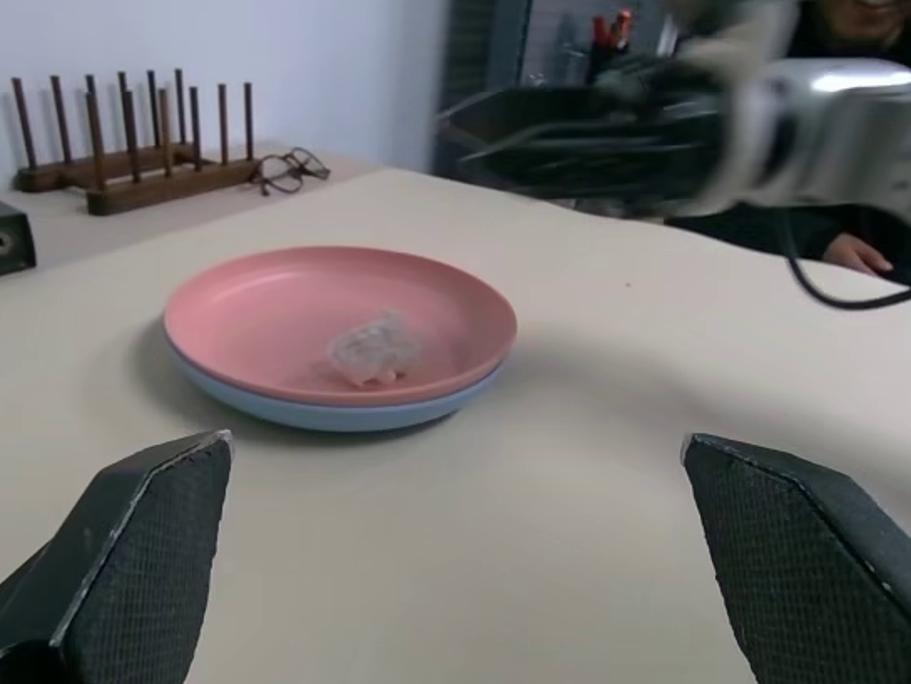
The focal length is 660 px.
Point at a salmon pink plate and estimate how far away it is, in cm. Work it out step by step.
Location: (256, 320)
Opposite edges: (166, 326), (515, 326)
Span in pixels = 515 - 166 = 349 px
True span ≈ 18.5 cm
Distance = focal length × true span / span in pixels = 660 × 18.5 / 349 = 35.0 cm
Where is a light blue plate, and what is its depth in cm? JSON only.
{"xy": [298, 415], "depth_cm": 28.8}
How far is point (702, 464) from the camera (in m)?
0.095
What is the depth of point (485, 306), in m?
0.388
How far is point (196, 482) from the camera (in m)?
0.087
